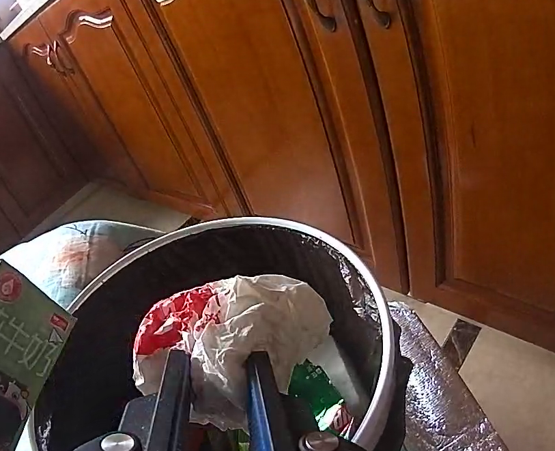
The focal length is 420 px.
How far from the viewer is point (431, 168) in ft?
1.74

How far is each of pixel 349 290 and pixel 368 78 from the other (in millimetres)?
354

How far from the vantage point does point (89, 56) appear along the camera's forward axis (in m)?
0.89

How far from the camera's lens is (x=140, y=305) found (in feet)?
0.90

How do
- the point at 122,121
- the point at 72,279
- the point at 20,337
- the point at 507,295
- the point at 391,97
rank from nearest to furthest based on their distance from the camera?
the point at 20,337, the point at 72,279, the point at 391,97, the point at 507,295, the point at 122,121

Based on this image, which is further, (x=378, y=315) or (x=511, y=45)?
(x=511, y=45)

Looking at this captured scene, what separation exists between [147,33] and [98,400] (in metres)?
0.67

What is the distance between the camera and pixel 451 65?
41.2cm

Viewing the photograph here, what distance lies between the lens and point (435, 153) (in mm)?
510

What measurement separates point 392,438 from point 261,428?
10.3 centimetres

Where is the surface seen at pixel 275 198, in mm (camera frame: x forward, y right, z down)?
(820, -3, -53)

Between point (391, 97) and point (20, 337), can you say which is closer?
point (20, 337)

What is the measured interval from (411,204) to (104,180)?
1.20 meters

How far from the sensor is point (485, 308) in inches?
24.21

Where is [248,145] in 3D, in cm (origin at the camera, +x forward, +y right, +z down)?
(75.9, -5.0, -14.6)

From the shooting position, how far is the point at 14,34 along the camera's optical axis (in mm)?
1086

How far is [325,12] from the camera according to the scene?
0.45m

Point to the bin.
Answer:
(381, 366)
